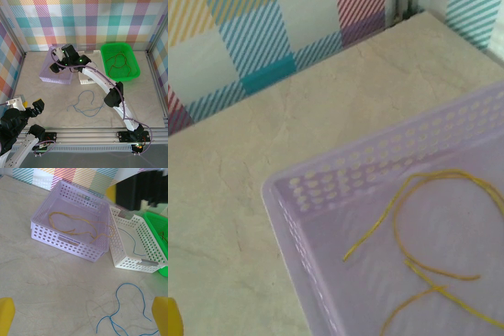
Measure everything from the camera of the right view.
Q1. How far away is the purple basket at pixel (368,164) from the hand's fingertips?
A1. 26.6 centimeters away.

